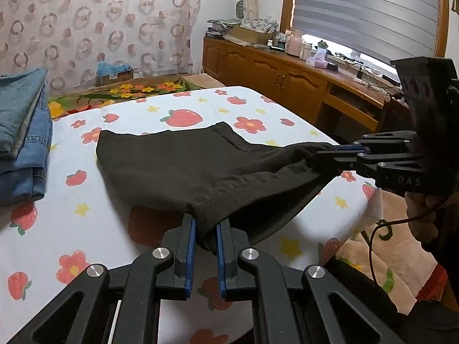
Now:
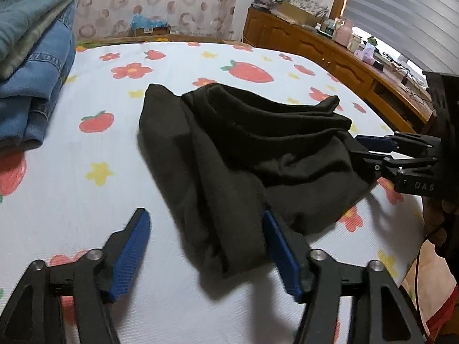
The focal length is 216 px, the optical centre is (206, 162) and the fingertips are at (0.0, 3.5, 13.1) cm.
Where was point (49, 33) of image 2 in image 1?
[33, 119]
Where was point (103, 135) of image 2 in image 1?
[82, 186]
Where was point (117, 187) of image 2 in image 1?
[94, 216]
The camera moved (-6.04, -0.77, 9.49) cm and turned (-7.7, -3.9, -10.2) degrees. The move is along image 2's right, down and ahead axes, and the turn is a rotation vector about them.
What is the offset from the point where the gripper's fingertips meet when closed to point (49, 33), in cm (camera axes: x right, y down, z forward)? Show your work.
In image 1: (33, 119)
Lens distortion: too large to triangulate
Estimated depth ≈ 14.2 cm
Right of the camera ≈ -15.7 cm
Down from the camera ≈ -12.9 cm
From the fingertips = (right, down, depth) − fingertips = (-15.7, -12.9, 14.2) − (0.0, 3.5, 13.1) = (-15.7, -16.4, 1.1) cm
Would the fingertips close on that exact spot? no
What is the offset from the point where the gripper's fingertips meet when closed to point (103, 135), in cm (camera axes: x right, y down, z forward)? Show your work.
In image 1: (82, 186)
Lens distortion: too large to triangulate
Estimated depth ≈ 16.1 cm
Right of the camera ≈ -8.3 cm
Down from the camera ≈ -2.3 cm
From the fingertips = (right, down, depth) − fingertips = (-8.3, -2.3, 16.1) − (0.0, 3.5, 13.1) = (-8.3, -5.8, 3.0) cm
Would the fingertips close on that exact spot? no
